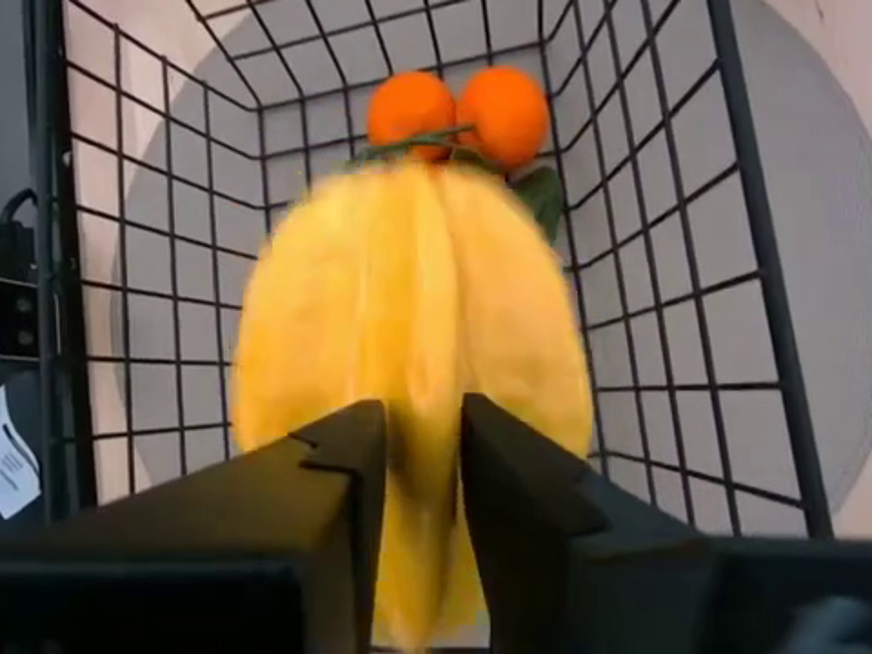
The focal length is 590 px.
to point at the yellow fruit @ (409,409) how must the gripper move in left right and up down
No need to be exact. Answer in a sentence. Move the gripper 2 mm left and 8 mm up.
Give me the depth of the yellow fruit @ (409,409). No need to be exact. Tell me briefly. 99 mm or so.
